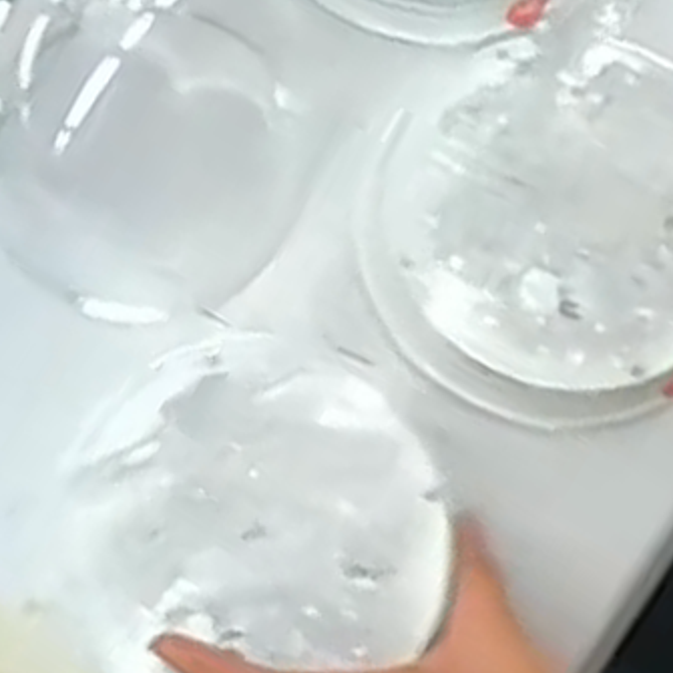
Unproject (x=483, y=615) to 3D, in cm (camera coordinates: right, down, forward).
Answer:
(4.9, 9.4, 53.6)

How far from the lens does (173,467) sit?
54.1 cm

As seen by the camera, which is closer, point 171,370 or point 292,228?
point 171,370

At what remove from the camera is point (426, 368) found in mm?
592

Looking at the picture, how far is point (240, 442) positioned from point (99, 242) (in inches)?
4.16

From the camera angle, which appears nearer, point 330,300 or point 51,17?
point 51,17

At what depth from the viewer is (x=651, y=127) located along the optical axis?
0.580 meters

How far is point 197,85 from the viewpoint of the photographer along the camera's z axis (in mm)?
610

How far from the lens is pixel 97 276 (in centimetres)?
59.5

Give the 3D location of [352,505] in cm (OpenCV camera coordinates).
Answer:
(0.5, 5.9, 55.4)

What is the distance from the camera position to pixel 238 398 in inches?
21.68

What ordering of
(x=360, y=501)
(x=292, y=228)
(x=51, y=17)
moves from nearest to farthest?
(x=51, y=17) < (x=360, y=501) < (x=292, y=228)

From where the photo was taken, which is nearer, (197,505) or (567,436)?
(197,505)

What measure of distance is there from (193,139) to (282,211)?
0.046 metres

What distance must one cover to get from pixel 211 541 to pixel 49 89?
0.544 ft

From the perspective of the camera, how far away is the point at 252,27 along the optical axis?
61.2cm

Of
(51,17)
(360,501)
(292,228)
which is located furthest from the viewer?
(292,228)

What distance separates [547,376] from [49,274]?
0.636ft

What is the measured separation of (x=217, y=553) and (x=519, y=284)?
144mm

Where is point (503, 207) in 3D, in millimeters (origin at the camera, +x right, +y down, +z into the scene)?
(61, -47, 566)

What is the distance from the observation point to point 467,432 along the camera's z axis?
0.590 meters

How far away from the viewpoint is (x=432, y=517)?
0.556 m

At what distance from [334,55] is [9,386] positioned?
18.5cm
